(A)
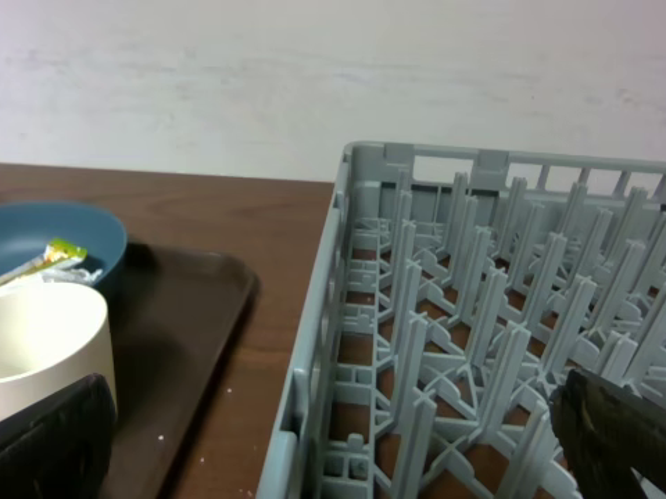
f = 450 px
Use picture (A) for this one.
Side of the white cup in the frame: left.
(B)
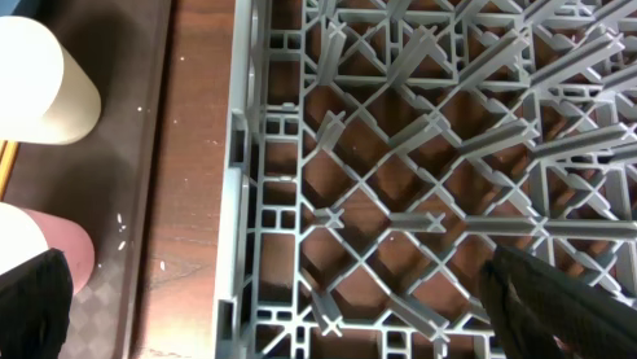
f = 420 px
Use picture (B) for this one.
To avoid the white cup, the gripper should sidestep right.
